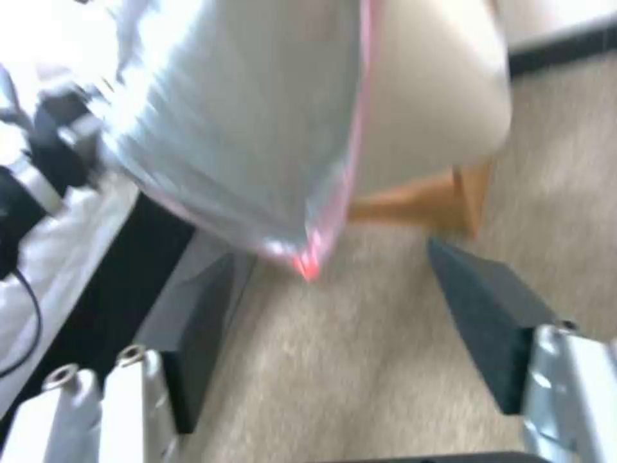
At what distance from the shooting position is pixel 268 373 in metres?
0.639

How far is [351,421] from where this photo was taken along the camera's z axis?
49.9 centimetres

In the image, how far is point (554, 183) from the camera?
1.659ft

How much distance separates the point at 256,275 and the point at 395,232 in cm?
36.5

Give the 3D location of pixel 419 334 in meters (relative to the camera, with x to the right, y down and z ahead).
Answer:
(0.178, 0.128, 0.507)

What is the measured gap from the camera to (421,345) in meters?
0.496

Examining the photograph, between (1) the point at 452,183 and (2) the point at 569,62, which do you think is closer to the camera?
(1) the point at 452,183

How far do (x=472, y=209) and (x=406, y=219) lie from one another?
0.121m

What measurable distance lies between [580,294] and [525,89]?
1.200 ft

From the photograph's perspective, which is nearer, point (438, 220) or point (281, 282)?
point (438, 220)

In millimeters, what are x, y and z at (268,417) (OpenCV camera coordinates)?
(-78, 268, 589)

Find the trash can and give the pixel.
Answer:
[431, 96]

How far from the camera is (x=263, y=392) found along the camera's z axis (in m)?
0.623

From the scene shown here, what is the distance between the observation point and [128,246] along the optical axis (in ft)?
1.751

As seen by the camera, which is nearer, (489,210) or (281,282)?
(489,210)

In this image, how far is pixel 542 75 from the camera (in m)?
0.628

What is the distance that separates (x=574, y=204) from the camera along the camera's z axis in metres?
0.473

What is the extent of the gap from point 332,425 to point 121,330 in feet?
1.271
